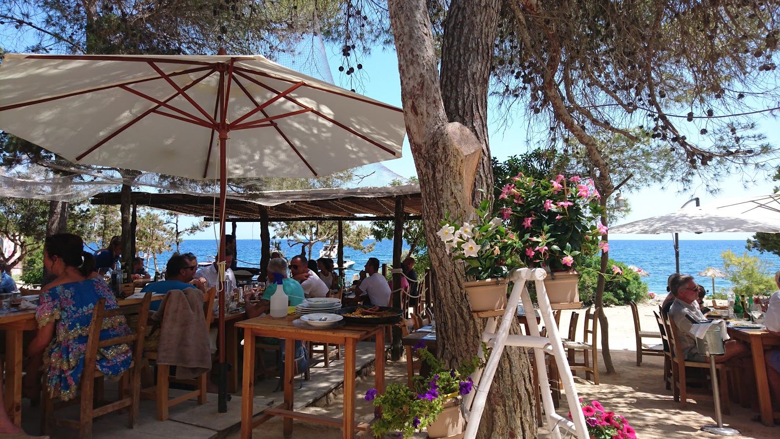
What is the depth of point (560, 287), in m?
1.93
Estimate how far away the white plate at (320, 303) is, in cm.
304.5
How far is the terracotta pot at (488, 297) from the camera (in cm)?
197.3
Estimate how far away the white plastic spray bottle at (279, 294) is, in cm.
301.8
